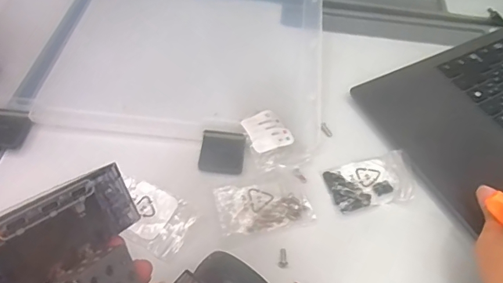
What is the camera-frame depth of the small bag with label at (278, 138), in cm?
36.6
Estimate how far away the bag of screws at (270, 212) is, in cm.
33.4
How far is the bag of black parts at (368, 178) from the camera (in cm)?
35.4
